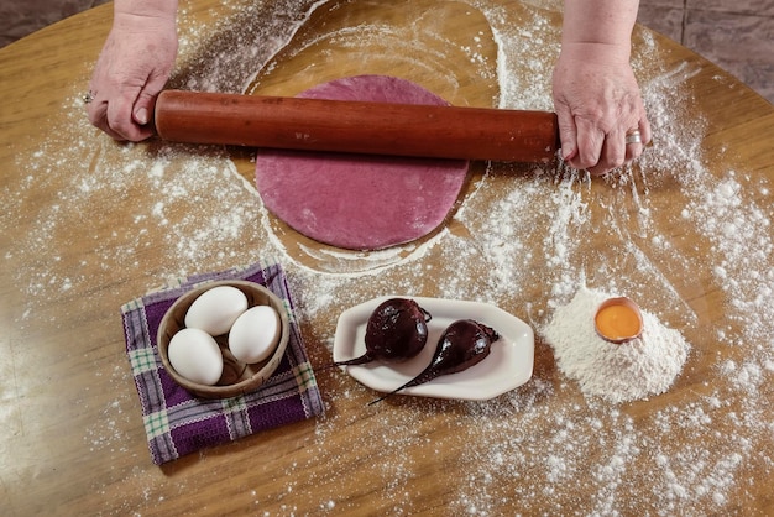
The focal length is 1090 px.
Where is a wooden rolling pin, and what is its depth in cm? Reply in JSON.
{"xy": [359, 128], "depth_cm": 114.9}
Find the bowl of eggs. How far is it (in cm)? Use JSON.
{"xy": [224, 338], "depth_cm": 105.4}
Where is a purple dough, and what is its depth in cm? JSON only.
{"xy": [360, 179], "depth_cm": 117.9}
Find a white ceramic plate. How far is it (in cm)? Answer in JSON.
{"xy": [453, 385], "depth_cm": 105.6}
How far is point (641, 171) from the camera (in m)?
1.184
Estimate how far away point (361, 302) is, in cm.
111.9
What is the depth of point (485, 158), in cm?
116.5
